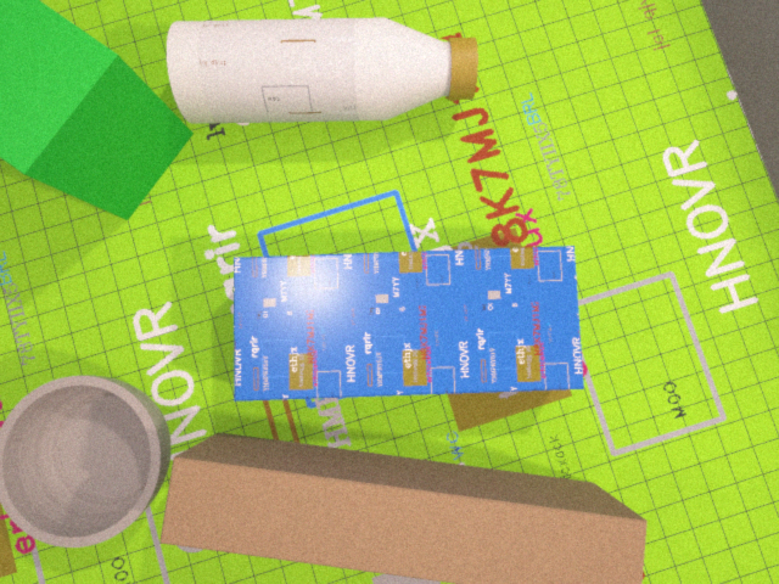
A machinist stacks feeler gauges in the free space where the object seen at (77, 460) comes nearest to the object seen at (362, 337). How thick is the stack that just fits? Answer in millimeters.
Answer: 41 millimeters.
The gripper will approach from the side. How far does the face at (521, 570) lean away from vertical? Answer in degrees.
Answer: 90°.
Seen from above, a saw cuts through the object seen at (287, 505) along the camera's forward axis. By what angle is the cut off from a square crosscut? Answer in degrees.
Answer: 7°.
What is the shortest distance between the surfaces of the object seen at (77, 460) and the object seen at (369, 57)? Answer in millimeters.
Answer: 136 millimeters.
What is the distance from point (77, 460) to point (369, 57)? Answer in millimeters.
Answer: 255 millimeters.
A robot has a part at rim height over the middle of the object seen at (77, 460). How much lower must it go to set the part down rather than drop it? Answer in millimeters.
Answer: 30 millimeters.
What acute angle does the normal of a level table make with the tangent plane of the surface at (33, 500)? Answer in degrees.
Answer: 10°.
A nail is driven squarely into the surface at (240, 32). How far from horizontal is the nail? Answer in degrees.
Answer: 69°.
